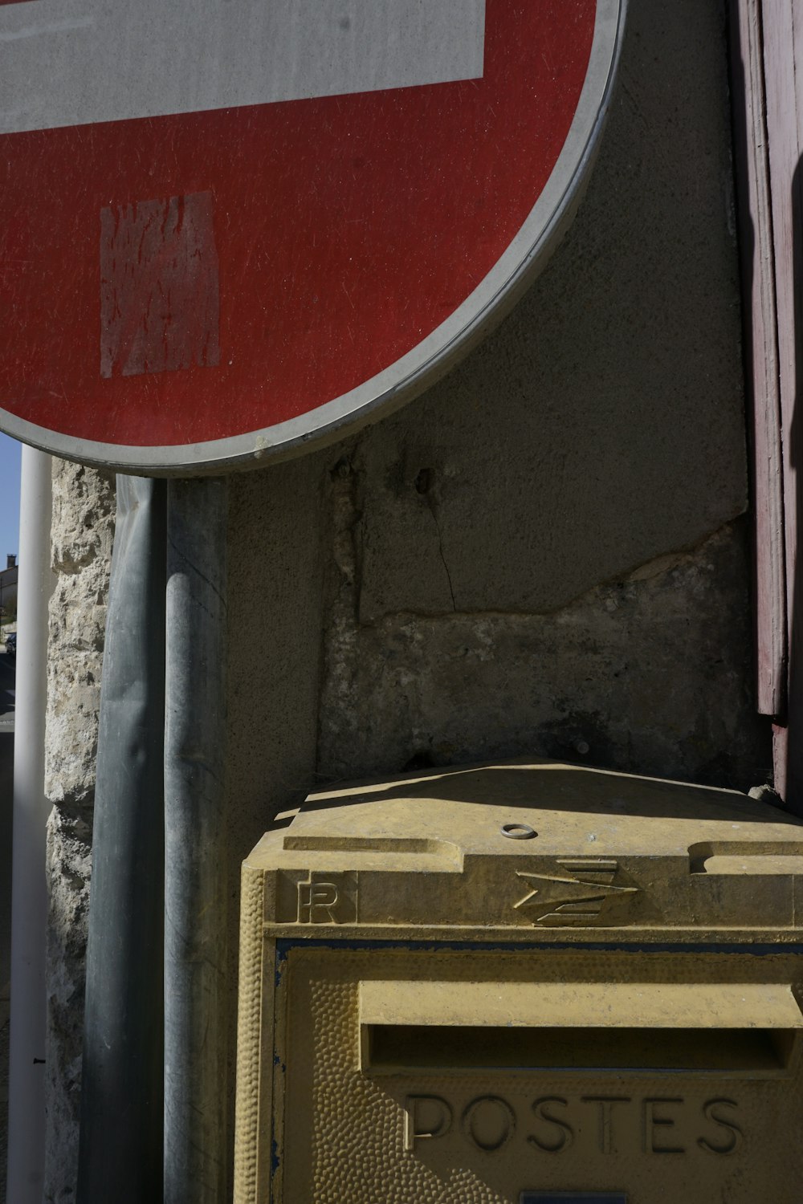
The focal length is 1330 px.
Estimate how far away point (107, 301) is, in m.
0.883
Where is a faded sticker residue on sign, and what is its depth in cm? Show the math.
Location: (158, 286)
Opposite edges: (153, 371), (165, 200)
Size in the image = sqrt((165 - 153)**2 + (371 - 200)**2) = 171 px
True size ~ 11.3 cm
Depth = focal length * true size / size in the image = 1330 * 11.3 / 171 = 87.9 cm
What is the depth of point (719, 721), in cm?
106.0
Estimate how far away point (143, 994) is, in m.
0.979
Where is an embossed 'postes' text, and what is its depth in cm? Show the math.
Location: (579, 1124)
Opposite edges: (405, 1121), (740, 1126)
Size in the image = sqrt((740 - 405)**2 + (1126 - 1121)**2) = 335 px
True size ~ 21.0 cm
Depth = focal length * true size / size in the image = 1330 * 21.0 / 335 = 83.4 cm
